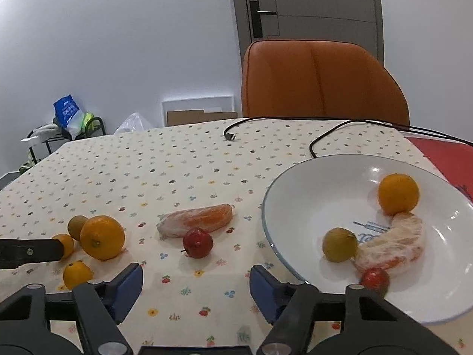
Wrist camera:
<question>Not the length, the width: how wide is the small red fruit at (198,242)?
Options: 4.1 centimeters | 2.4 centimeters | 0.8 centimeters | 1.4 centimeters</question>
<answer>2.4 centimeters</answer>
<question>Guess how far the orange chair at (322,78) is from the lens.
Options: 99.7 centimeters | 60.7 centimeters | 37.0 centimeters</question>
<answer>60.7 centimeters</answer>
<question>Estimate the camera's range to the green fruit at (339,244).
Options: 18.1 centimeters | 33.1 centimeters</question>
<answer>18.1 centimeters</answer>
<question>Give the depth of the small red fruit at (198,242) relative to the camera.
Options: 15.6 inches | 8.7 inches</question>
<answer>8.7 inches</answer>
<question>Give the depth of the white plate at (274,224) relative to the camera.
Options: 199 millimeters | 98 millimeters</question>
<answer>199 millimeters</answer>
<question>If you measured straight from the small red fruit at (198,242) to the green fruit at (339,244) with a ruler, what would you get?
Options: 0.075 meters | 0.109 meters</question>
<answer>0.109 meters</answer>
